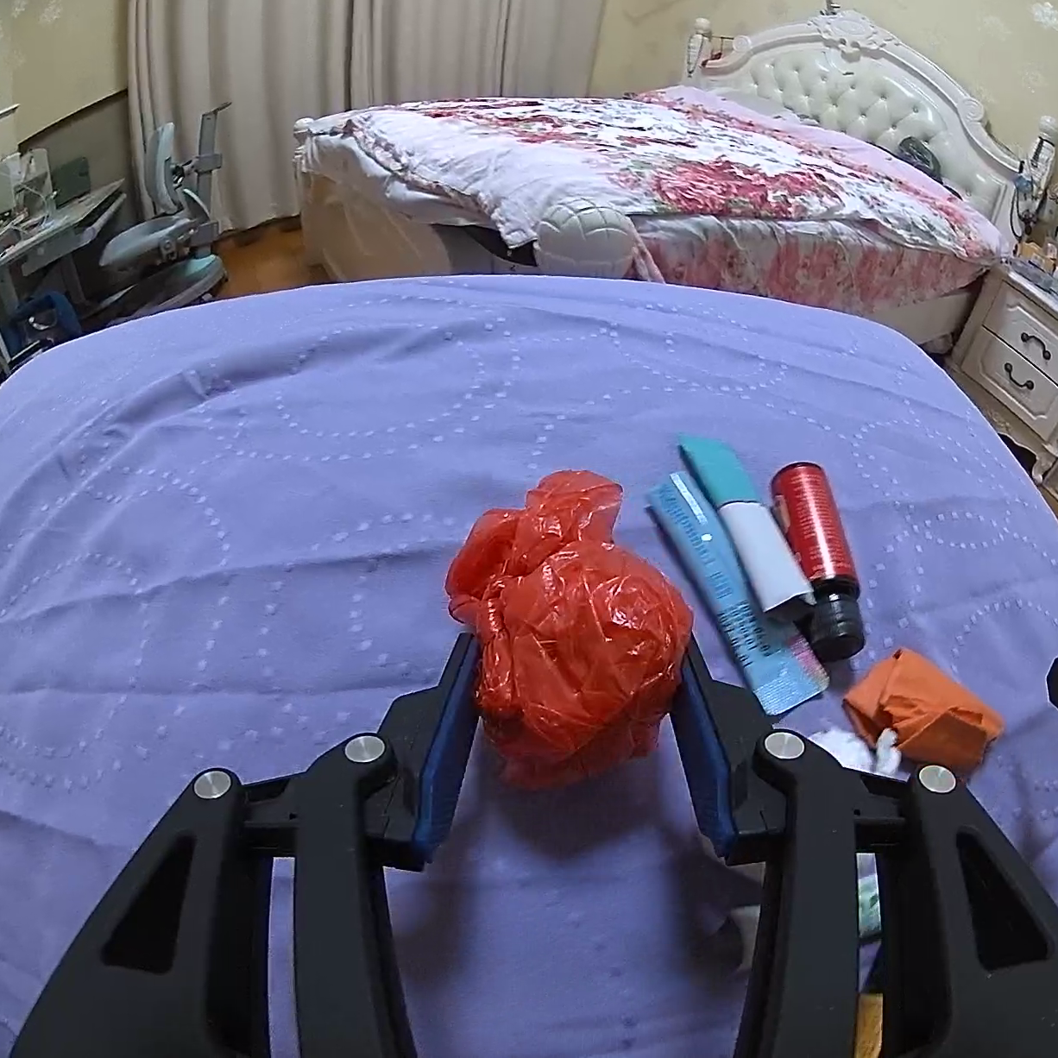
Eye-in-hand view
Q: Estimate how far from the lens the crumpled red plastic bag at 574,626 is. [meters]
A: 0.101 m
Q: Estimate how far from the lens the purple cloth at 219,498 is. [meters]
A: 0.175 m
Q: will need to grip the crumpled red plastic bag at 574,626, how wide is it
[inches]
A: 1.7 in
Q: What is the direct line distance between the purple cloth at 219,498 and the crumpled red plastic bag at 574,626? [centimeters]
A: 16.0 cm
